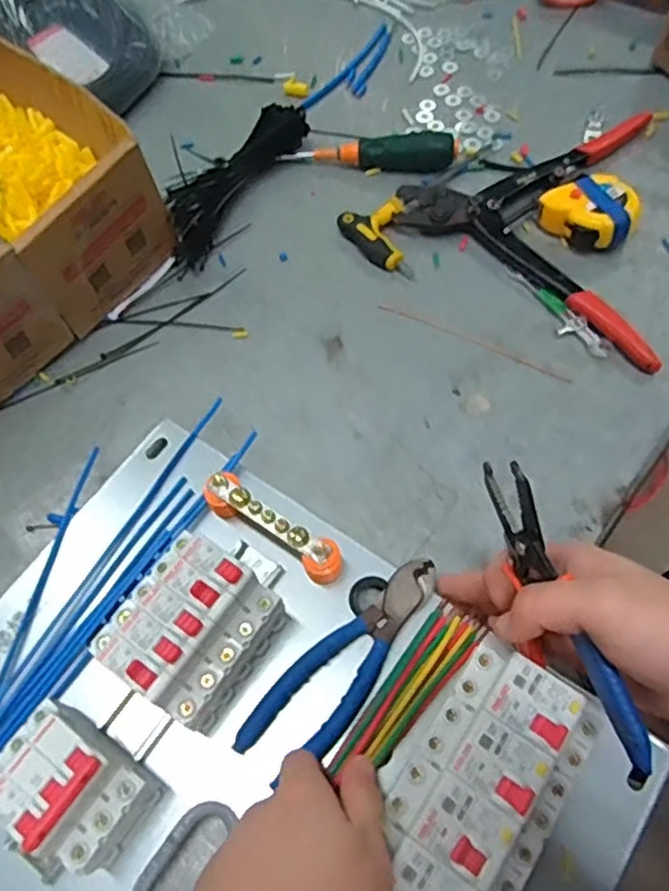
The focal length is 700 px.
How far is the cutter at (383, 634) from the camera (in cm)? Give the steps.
Opposite edges: (233, 748), (432, 562)
Real span across the view ~ 16.9 cm
Span in the image = sqrt((432 - 233)**2 + (748 - 562)**2) = 272 px
Depth = focal length * real span / span in the image = 700 * 16.9 / 272 = 43.5 cm
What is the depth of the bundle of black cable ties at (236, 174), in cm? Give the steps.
Opposite edges: (301, 110), (177, 263)
Real span across the view ~ 18.2 cm
Span in the image = sqrt((301 - 177)**2 + (263 - 110)**2) = 197 px
Depth = focal length * real span / span in the image = 700 * 18.2 / 197 = 64.7 cm
